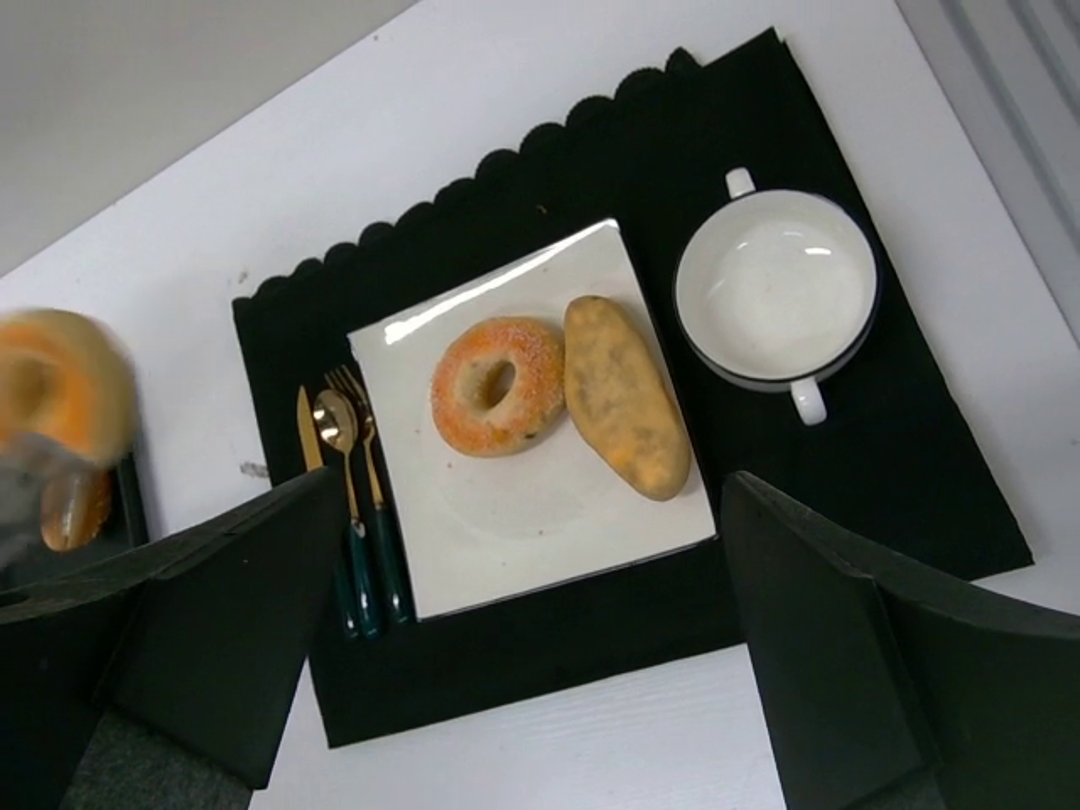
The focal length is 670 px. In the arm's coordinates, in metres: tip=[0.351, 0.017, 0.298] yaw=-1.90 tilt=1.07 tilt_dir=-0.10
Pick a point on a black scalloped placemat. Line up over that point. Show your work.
Black scalloped placemat: pixel (895, 468)
Where the gripper would land: (721, 496)
Error right in the picture ≈ 0.095 m
Error up in the picture ≈ 0.016 m
Picture right, in the arm's axes = (cos(yaw), sin(yaw)) = (cos(-1.90), sin(-1.90)) = (-0.323, -0.946)
Picture up, in the arm's axes = (-sin(yaw), cos(yaw)) = (0.946, -0.323)
Move = error right * picture right + error up * picture up = 0.095 * (-0.323, -0.946) + 0.016 * (0.946, -0.323) = (-0.016, -0.095) m
New position = tip + move = (0.351, 0.017) + (-0.016, -0.095) = (0.335, -0.078) m
Length of the move = sqrt((-0.016)^2 + (-0.095)^2) = 0.096 m
Lined up before moving (within 0.02 m)? 0.096 >= 0.02, so no
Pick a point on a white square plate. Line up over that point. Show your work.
White square plate: pixel (534, 518)
Where the gripper would land: (721, 496)
Error right in the picture ≈ -0.119 m
Error up in the picture ≈ -0.014 m
Picture right, in the arm's axes = (cos(yaw), sin(yaw)) = (cos(-1.90), sin(-1.90)) = (-0.323, -0.946)
Picture up, in the arm's axes = (-sin(yaw), cos(yaw)) = (0.946, -0.323)
Move = error right * picture right + error up * picture up = -0.119 * (-0.323, -0.946) + (-0.014) * (0.946, -0.323) = (0.025, 0.117) m
New position = tip + move = (0.351, 0.017) + (0.025, 0.117) = (0.376, 0.134) m
Length of the move = sqrt(0.025^2 + 0.117^2) = 0.120 m
Lined up before moving (within 0.02 m)? 0.120 >= 0.02, so no
